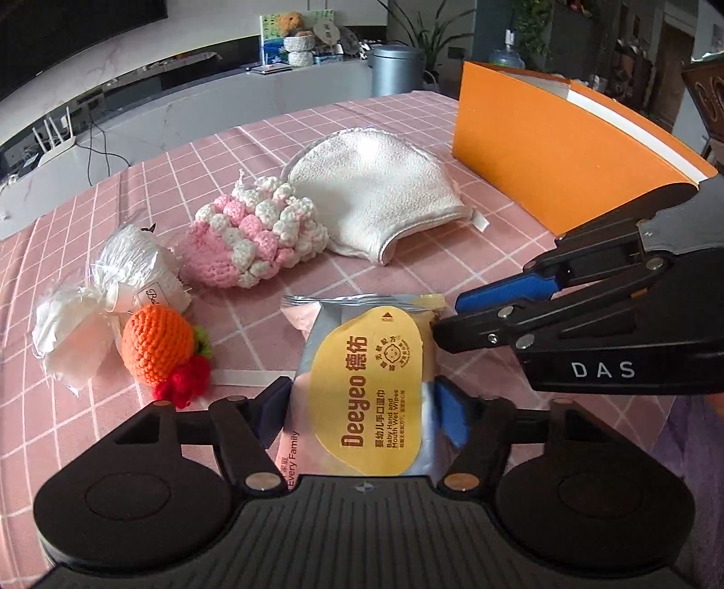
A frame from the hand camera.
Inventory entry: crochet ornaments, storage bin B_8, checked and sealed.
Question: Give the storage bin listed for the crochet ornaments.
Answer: The crochet ornaments are listed in storage bin B_8.

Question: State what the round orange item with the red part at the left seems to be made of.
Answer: It seems to be crocheted from yarn.

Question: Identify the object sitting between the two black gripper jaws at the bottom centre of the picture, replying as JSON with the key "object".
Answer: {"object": "pack of wet wipes"}

Question: Find which of the pink checked tablecloth seen at [260, 154] and the cream terry-cloth mitt seen at [376, 200] lies farther from the camera.
Answer: The pink checked tablecloth lies farther out.

Question: depth from camera for the spot at pixel [595, 89]
(Unit: cm)
Answer: I'd say 217.5 cm.

Question: What distance is the tall orange cardboard box seen at [543, 150] from the camera at, in cm?
Answer: 23.4 cm.

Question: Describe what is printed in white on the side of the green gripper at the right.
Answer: The gripper at the right is black rather than green, and the white letters on it read "DAS".

